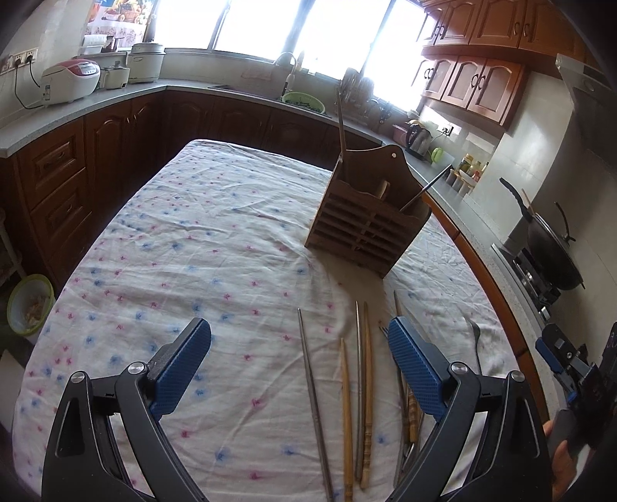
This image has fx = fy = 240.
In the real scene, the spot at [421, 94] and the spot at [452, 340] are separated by 72.5 in, point to point.
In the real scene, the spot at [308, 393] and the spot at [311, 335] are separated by 2.6 in, point to point.
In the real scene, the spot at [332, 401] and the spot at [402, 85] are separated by 93.0 in, point to point.
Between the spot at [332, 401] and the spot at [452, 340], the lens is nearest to the spot at [332, 401].
